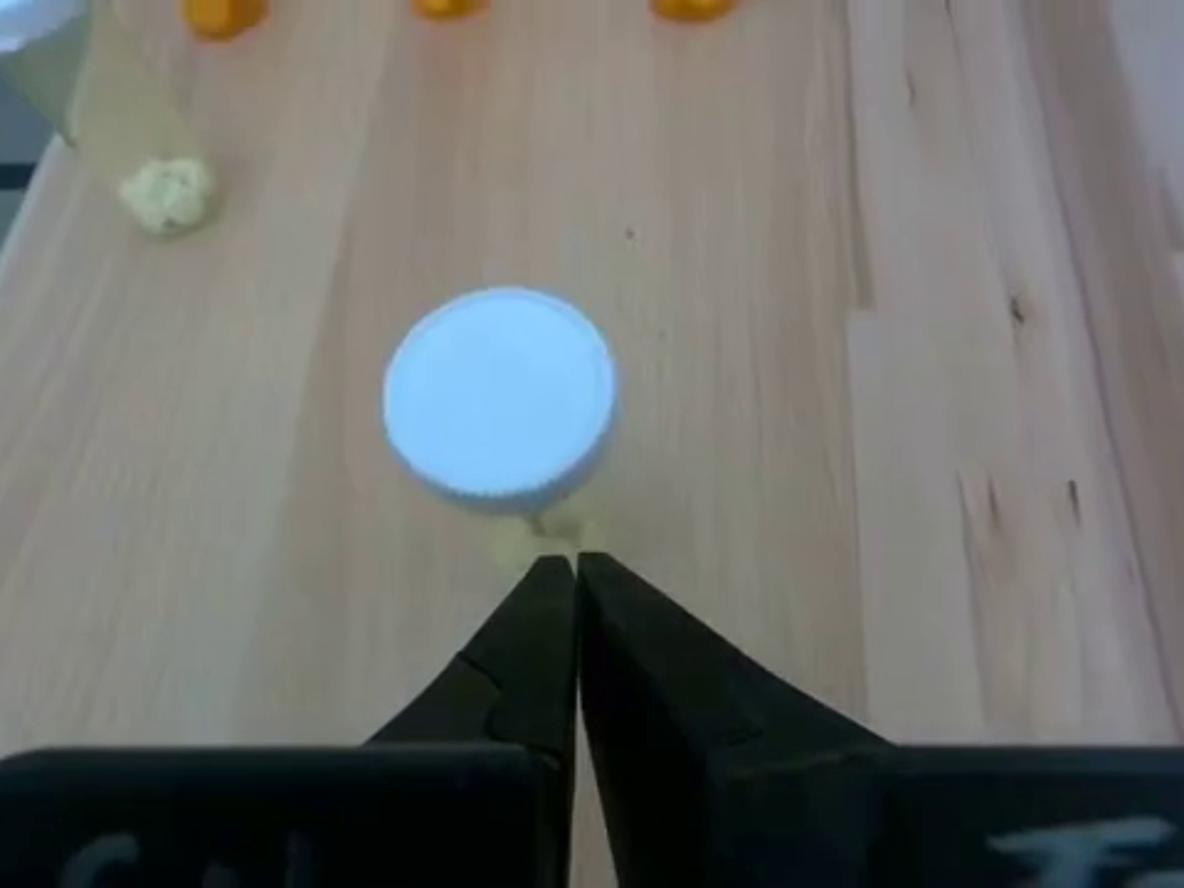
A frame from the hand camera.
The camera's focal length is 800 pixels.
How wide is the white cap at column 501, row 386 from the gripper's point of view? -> ~1.0 in
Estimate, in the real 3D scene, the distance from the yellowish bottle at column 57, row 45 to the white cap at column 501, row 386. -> ~4.6 in
